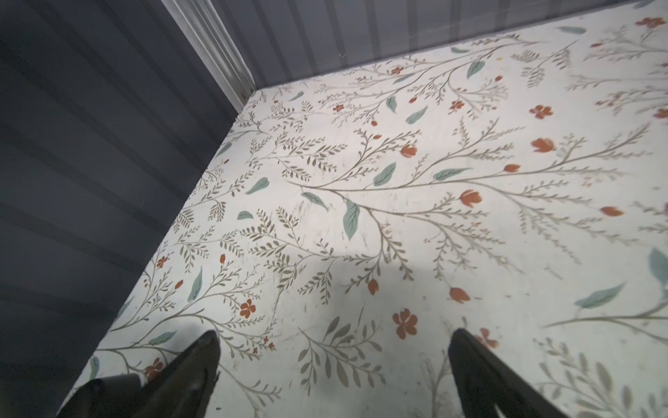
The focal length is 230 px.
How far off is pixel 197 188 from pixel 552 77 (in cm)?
41.9

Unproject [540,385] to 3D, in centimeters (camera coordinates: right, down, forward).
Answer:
(10.7, 8.5, 12.1)

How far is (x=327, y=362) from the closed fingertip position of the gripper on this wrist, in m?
0.079

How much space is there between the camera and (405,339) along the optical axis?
15.1 centimetres

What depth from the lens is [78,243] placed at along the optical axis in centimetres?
25.5

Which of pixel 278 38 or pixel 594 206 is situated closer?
pixel 594 206

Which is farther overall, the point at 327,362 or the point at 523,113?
the point at 523,113

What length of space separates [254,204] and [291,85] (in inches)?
8.98

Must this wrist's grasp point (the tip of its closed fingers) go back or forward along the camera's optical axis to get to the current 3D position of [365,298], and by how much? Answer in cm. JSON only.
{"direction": "forward", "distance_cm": 7.9}

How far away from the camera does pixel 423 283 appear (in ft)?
0.543

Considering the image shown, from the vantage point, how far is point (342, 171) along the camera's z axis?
0.249 m

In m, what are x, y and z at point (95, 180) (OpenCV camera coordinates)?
(-0.276, -0.031, 0.270)

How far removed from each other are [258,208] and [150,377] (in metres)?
0.162

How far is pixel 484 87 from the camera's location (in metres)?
0.249

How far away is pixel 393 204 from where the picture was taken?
20.8 centimetres

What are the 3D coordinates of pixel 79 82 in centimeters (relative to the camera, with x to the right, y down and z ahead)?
(-28.2, -13.1, 25.9)

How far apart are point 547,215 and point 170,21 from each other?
20.32 inches

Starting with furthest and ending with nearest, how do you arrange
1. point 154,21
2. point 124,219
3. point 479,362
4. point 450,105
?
point 154,21 > point 124,219 > point 450,105 > point 479,362

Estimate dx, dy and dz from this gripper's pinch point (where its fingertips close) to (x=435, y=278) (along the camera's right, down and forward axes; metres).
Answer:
(0.072, -0.006, 0.071)

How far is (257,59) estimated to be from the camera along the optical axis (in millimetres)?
434

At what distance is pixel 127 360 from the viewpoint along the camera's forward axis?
0.209m

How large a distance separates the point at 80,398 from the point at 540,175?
329 mm

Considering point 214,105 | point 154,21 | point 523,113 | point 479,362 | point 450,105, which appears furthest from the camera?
point 214,105

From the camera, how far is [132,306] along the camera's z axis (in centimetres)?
24.2

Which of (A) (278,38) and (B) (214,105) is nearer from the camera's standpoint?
(A) (278,38)

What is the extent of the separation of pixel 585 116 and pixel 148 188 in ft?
1.590

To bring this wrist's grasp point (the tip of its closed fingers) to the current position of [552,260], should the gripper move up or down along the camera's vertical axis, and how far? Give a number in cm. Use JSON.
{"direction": "up", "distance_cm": 2.1}
